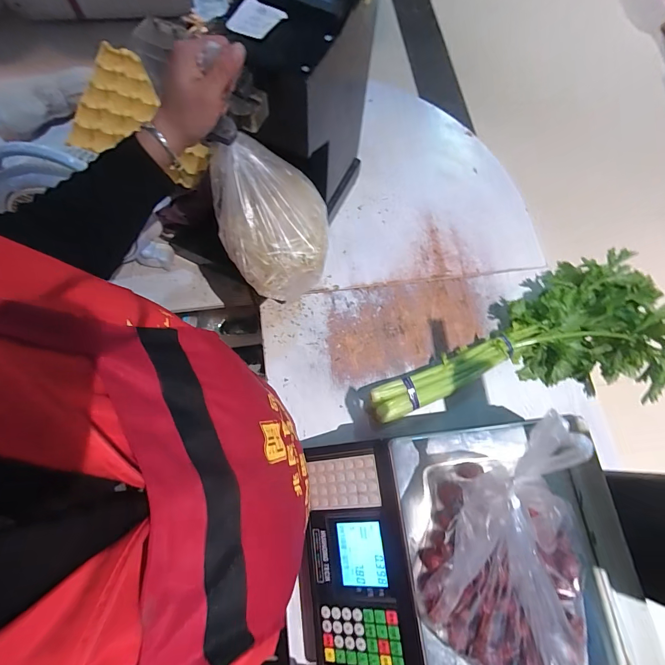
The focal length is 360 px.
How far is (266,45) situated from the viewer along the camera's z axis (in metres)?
0.427

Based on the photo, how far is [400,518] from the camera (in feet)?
1.602

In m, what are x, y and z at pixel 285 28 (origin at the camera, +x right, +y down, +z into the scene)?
(-0.058, -0.368, 0.442)

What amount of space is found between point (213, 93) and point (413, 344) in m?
0.526

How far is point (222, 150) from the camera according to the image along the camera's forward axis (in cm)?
46.5

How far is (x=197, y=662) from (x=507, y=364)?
669 mm

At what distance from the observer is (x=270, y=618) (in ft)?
0.910

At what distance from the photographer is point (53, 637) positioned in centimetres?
16.5

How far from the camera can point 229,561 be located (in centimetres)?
26.4

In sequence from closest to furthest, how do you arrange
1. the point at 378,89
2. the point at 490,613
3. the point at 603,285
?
the point at 490,613 < the point at 603,285 < the point at 378,89

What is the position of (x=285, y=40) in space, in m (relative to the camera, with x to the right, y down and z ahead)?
(-0.055, -0.345, 0.431)

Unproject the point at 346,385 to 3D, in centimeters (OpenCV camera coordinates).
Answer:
(2.6, 10.1, 69.5)

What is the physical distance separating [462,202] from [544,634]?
759 mm

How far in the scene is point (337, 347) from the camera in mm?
721

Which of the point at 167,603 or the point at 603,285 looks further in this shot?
the point at 603,285

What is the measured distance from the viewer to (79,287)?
0.266m

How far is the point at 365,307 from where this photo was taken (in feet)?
2.452

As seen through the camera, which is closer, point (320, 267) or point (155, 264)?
point (320, 267)

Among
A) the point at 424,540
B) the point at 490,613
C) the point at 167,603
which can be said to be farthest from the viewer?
the point at 424,540

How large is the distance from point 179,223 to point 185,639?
67.1 centimetres

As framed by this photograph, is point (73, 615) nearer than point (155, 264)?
Yes

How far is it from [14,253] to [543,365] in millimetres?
775

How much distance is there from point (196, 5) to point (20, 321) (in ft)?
1.534
